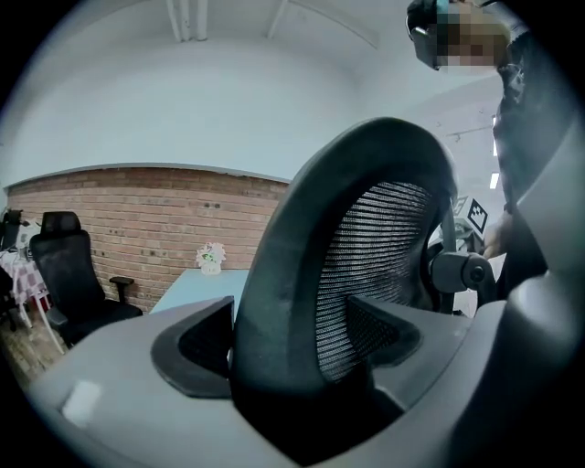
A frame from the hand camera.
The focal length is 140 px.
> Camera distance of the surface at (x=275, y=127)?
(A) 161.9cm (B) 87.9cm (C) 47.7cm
B
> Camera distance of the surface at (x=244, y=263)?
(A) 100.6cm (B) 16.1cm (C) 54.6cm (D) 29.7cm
A
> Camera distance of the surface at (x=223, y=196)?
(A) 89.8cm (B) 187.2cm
A
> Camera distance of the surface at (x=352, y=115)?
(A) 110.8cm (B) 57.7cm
A
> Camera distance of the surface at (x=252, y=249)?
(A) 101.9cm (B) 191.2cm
A
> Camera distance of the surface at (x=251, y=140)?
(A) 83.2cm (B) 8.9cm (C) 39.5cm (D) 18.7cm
A
